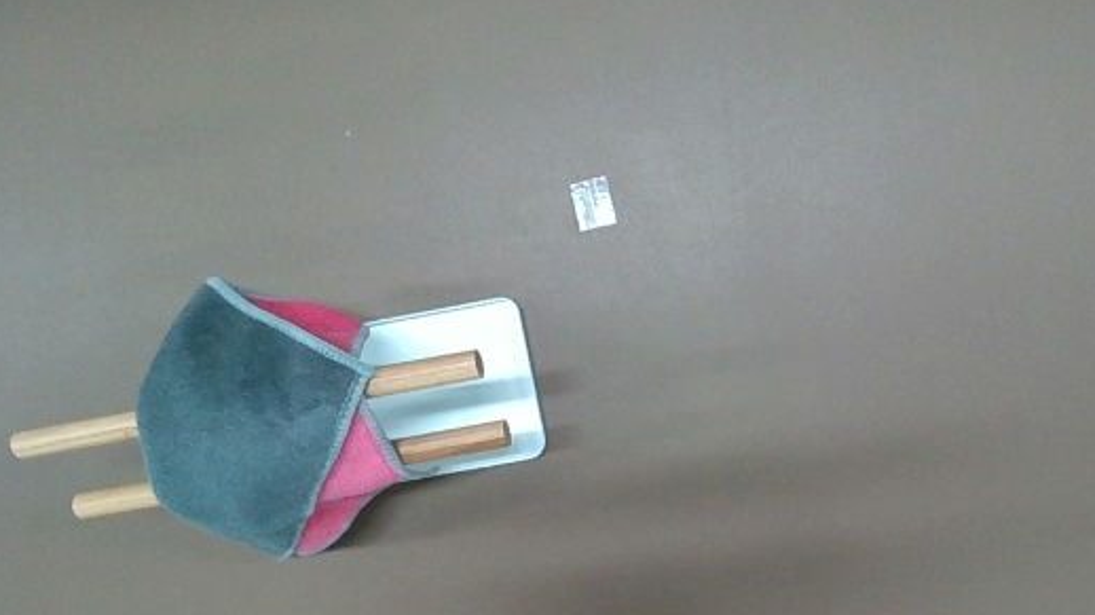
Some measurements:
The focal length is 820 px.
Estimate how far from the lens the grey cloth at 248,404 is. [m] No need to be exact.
It's roughly 0.41 m from the lens.
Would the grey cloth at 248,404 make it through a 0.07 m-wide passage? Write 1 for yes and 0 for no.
0
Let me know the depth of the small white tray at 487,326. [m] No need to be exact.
I'd say 0.53 m.
